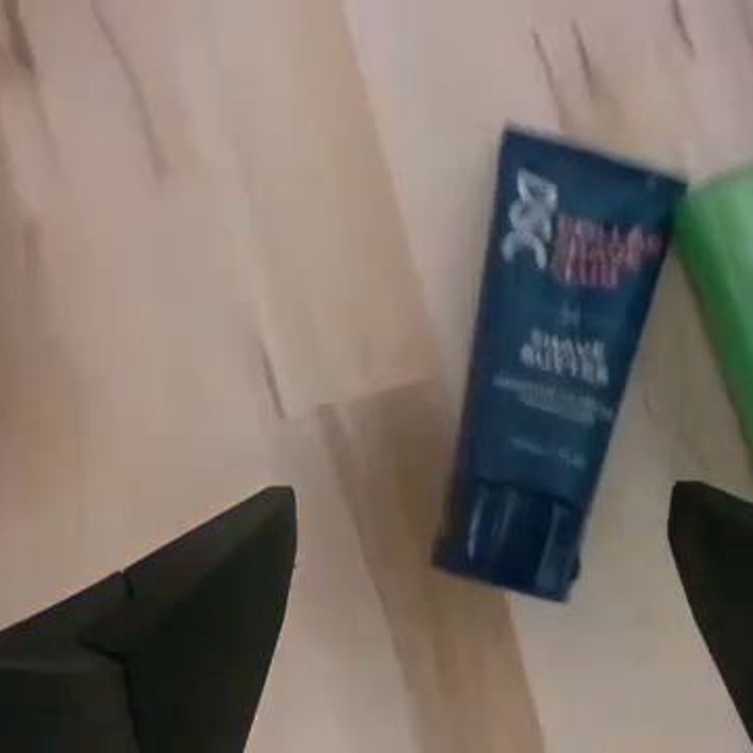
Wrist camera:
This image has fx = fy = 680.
Q1. If you pull the navy tube toward the centre of the photo, on which side of it are you, left or right?
a) left
b) right
A1. a

Q2. If I push the navy tube from its left side, will it move toward the centre or away from the centre of the photo?
a) away from the centre
b) toward the centre
A2. a

